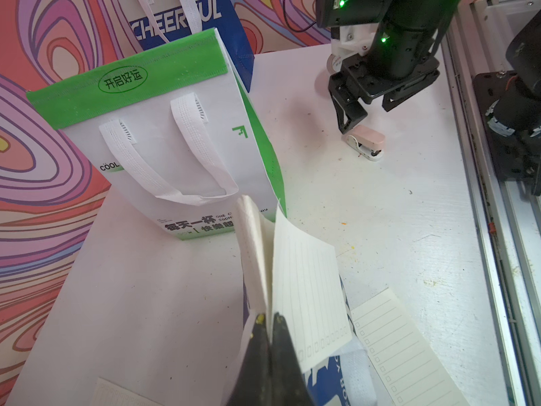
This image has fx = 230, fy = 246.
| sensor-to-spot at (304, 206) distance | 392mm |
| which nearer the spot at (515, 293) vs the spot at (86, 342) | the spot at (515, 293) |
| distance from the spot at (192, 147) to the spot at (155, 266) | 281mm |
